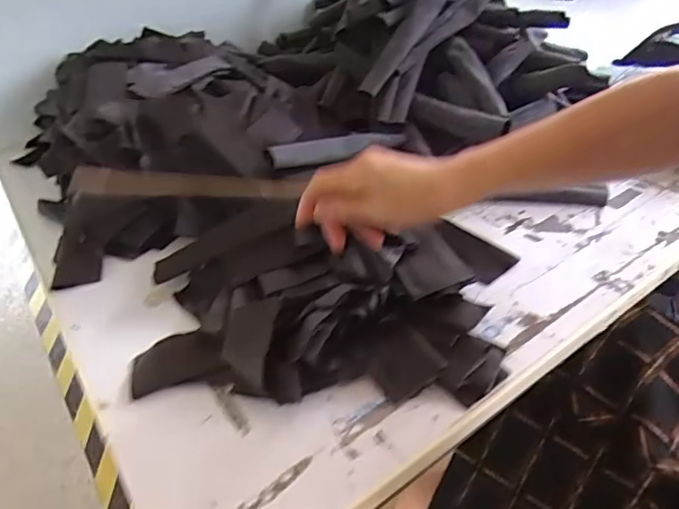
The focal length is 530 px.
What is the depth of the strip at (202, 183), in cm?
39.3
